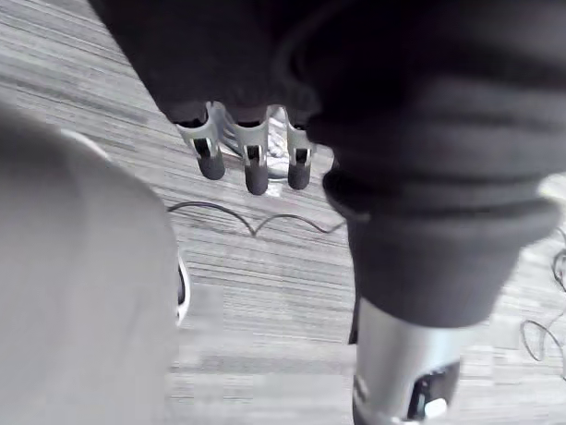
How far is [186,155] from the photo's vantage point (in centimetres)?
65.2

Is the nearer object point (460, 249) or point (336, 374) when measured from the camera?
point (460, 249)

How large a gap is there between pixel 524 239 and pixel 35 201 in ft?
0.576

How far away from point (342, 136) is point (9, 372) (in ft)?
0.508

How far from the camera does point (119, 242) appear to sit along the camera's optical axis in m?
0.171

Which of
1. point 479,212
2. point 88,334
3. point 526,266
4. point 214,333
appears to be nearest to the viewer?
point 479,212

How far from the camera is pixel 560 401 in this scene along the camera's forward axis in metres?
0.924

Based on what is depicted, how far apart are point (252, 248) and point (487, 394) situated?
2.786 feet

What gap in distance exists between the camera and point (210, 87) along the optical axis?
8.9cm

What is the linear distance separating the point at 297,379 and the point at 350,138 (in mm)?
700

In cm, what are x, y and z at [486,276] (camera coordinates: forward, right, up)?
(6.7, 5.0, -1.6)

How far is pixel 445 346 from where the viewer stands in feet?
0.244

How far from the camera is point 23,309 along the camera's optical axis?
0.115 m

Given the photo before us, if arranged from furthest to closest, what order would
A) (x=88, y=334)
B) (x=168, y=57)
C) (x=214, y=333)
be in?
(x=214, y=333) → (x=88, y=334) → (x=168, y=57)

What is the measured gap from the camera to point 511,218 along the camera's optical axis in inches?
2.37

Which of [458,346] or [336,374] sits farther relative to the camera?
[336,374]

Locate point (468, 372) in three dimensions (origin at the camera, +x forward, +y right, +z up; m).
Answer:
(0.803, 0.553, -0.477)

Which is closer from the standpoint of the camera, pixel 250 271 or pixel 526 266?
pixel 250 271

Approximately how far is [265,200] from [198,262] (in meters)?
0.216

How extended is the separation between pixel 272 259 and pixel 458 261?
0.617m

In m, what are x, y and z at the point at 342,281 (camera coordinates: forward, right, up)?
(0.720, 0.155, -0.181)

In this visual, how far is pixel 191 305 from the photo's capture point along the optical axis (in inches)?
23.25

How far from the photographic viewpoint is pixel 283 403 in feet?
2.021
